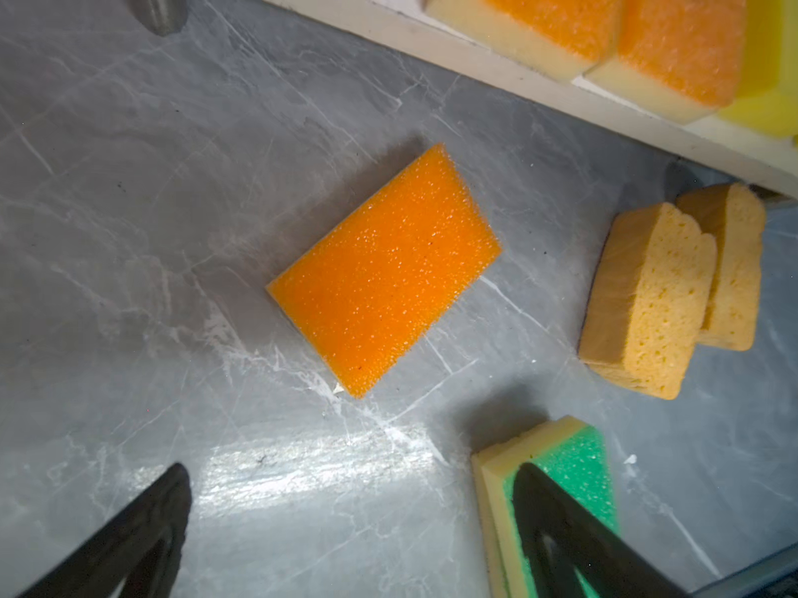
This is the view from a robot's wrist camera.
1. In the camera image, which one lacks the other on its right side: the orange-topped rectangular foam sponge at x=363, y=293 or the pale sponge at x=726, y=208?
the pale sponge
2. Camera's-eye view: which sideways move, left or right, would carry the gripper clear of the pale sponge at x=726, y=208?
left
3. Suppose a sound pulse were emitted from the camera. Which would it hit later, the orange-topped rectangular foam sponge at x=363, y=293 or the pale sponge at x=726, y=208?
the pale sponge
